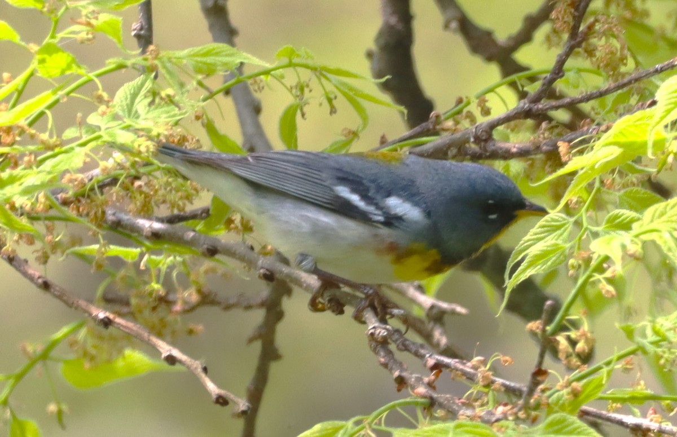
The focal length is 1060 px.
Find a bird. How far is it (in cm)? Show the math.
Location: (361, 207)
Edge pixels: (160, 159), (545, 213)
Span in the image = √((545 - 160)² + (213 - 159)²) = 389 px
Real span ≈ 10.5 cm
Depth = focal length × real span / span in the image = 1060 × 10.5 / 389 = 28.6 cm
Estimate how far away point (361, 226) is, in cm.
28.3
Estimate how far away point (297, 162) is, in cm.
29.3
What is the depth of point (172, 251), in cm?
25.5
